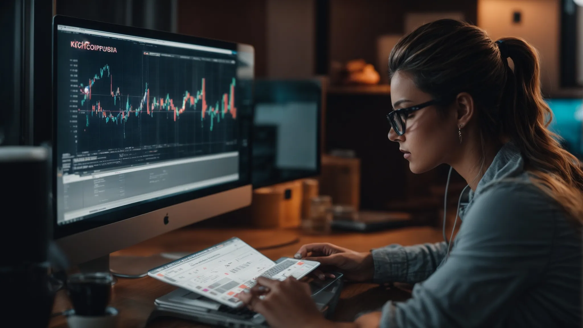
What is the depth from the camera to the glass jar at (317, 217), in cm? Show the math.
Edges: (317, 196), (317, 234)
True span parallel to the image plane ≈ 12.4 cm
Span in pixels = 234 - 196 = 38 px
Focal length ≈ 510 px
Distance = focal length × true span / span in pixels = 510 × 12.4 / 38 = 166.4 cm
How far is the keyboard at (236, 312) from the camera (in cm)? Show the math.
Edges: (217, 310), (256, 313)
True span parallel to the image plane ≈ 6.6 cm
Span in pixels = √((256 - 217)² + (313 - 310)²) = 39 px
Distance = focal length × true span / span in pixels = 510 × 6.6 / 39 = 86.3 cm
